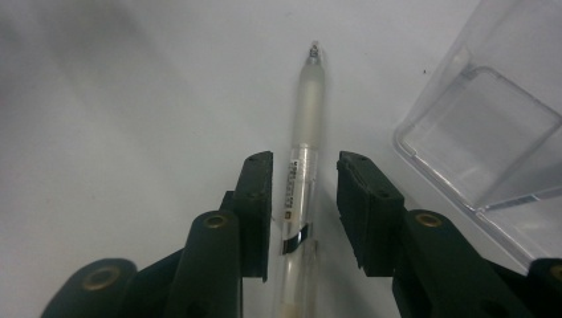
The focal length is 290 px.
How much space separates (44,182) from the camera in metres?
0.14

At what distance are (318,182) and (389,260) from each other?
5.5 centimetres

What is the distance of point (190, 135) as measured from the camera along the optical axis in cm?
13.6

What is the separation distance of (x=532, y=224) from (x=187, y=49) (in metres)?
0.17

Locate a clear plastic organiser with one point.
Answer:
(489, 125)

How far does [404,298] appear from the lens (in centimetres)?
6.3

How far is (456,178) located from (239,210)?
0.304 ft

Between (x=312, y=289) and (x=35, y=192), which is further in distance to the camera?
(x=35, y=192)

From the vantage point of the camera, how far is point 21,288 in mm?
123

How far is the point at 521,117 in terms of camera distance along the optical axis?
0.12m

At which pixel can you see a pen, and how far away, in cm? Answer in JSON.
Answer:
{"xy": [302, 166], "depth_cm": 11.7}

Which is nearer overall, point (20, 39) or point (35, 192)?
point (35, 192)

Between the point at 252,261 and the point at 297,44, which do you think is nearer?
the point at 252,261

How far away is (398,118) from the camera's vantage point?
12.6 centimetres

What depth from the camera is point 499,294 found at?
0.05 m

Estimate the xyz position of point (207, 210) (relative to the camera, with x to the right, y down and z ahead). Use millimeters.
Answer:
(-32, 22, 124)

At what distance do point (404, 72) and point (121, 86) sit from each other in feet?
0.46

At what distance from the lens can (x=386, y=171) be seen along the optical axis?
0.12m

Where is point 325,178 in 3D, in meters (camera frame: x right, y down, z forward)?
(0.019, 0.008, 0.122)
